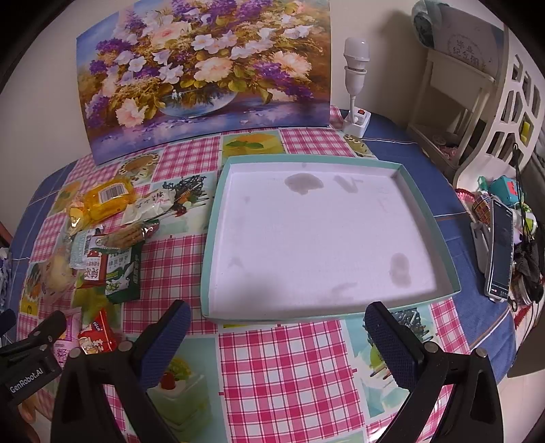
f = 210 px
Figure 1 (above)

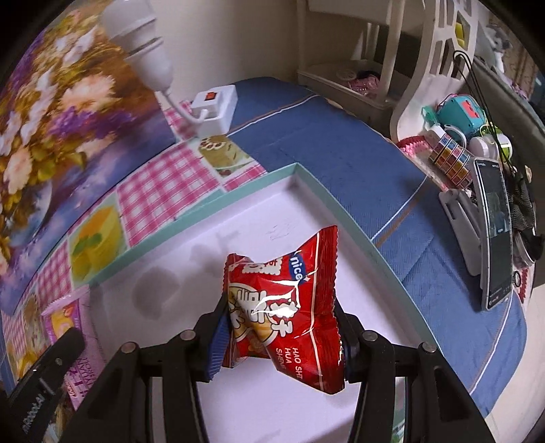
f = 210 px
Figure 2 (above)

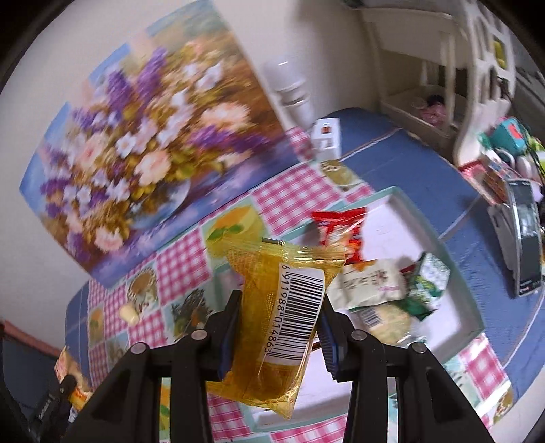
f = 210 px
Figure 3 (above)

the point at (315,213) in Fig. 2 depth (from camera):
19 centimeters.
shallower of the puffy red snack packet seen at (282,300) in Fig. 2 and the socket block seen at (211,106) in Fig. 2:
The puffy red snack packet.
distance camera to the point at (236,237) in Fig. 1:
25 centimeters.
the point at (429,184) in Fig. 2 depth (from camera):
21 centimeters.
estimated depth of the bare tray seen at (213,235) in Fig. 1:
22 centimeters.
